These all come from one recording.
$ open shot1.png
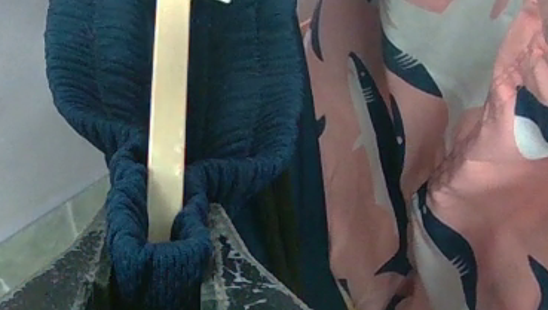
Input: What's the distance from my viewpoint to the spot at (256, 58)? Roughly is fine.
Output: about 16 centimeters
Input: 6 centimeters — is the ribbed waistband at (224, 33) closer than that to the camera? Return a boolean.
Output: false
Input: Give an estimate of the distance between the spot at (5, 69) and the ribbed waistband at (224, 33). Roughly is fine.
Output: about 35 centimeters
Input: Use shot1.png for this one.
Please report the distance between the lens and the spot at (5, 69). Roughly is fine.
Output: about 45 centimeters
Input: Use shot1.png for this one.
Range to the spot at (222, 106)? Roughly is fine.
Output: about 16 centimeters
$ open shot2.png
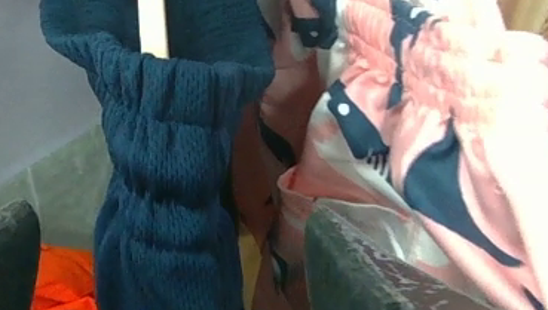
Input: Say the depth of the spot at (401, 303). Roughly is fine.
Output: about 9 centimeters
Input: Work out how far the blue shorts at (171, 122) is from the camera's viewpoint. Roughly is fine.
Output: about 17 centimeters
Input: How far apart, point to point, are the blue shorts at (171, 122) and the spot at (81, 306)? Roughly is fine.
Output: about 38 centimeters
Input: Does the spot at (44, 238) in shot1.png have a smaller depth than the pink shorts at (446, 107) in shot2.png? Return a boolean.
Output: false
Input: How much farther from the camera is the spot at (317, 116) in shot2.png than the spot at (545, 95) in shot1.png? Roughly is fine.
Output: 5 centimeters
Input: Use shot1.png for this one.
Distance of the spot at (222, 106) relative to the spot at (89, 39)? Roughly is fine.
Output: about 4 centimeters
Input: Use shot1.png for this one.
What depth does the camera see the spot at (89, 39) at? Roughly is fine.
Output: about 15 centimeters
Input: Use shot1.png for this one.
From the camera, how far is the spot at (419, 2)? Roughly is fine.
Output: about 26 centimeters
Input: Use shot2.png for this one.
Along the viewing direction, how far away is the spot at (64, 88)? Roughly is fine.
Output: about 65 centimeters
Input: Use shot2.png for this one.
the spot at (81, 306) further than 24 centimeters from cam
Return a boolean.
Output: true
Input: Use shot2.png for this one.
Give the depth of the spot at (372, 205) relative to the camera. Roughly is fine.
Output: about 24 centimeters
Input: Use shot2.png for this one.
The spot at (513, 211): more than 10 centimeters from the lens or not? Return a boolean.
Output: true
